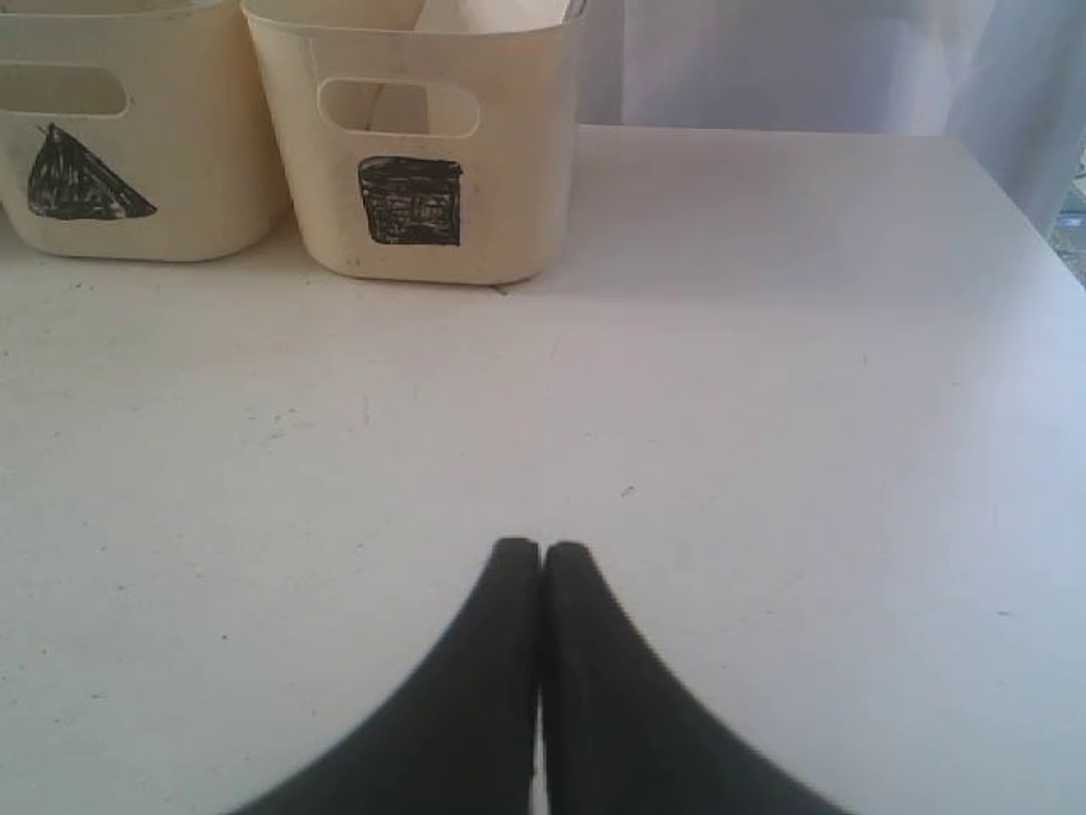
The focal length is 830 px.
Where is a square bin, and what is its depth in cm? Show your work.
Position in the image: (425, 189)
Opposite edges: (279, 142), (574, 142)
Span in pixels = 574 - 279 = 295 px
Real span: about 15.8 cm
Depth = focal length * real span / span in pixels = 830 * 15.8 / 295 = 44.5 cm
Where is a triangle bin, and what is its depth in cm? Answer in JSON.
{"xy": [153, 168], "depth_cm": 46.1}
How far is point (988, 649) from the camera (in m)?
0.28
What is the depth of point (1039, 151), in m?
0.75
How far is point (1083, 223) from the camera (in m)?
0.76
